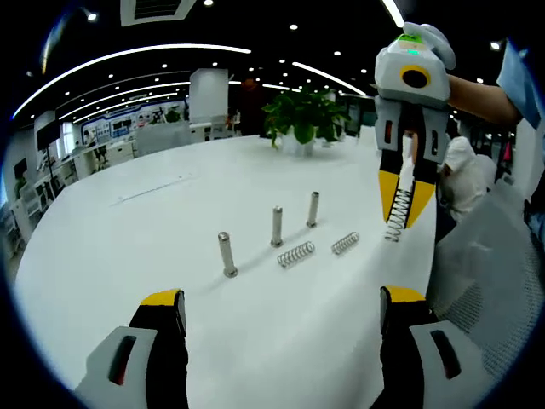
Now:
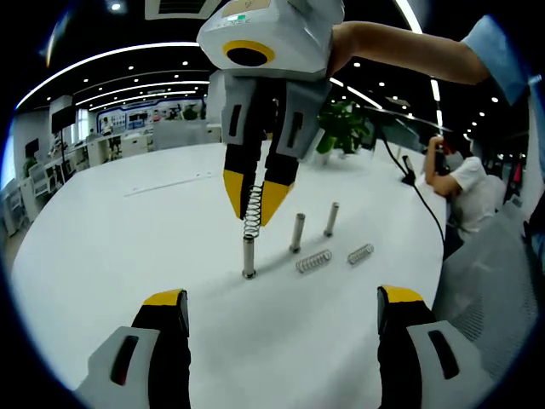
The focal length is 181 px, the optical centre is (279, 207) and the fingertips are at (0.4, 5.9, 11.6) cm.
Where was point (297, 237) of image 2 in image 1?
[277, 230]
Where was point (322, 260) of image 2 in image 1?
[305, 253]
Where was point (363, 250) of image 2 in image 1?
[348, 239]
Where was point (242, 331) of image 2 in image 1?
[227, 328]
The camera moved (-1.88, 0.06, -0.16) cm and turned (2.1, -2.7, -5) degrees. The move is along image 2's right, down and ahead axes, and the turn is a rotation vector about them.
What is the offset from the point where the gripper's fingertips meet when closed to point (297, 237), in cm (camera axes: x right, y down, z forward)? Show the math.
Match in image 1: (277, 230)
Lens distortion: small
With the camera's turn undone = (277, 230) rotated by (-2.1, 2.7, 5) degrees = (283, 237)
Disparity in x = 283 - 297 = -14 px
Pixels from centre = 283 - 279 = 4 px
Depth = (focal length * move right - pixels from centre * move ahead) / disparity = (181 * (-1.88) - 4 * (-0.16)) / (-14) = (-340.28 - (-0.64)) / (-14) = -339.64 / (-14) = 24.3 cm
Right of the camera = (x - centre x) * depth / focal length = (297 - 279) * 24.3 / 181 = 2.4 cm
Down from the camera = (y - centre y) * depth / focal length = (237 - 207) * 24.3 / 181 = 4.0 cm
Offset = (right, down, depth) - fingertips = (2.4, 4.0, 24.3) - (0.4, 5.9, 11.6) = (2.0, -1.9, 12.7) cm
If I closed now, would that point be between the fingertips? no
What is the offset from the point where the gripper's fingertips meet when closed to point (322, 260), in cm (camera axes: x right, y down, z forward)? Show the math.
Match in image 1: (305, 253)
Lens distortion: too large to triangulate
Depth by eye: about 24.0 cm
Right of the camera: about 6.0 cm
Down from the camera: about 7.5 cm
Offset = (right, down, depth) - fingertips = (6.0, 7.5, 24.0) - (0.4, 5.9, 11.6) = (5.6, 1.6, 12.4) cm
If I closed now, would that point be between the fingertips? no
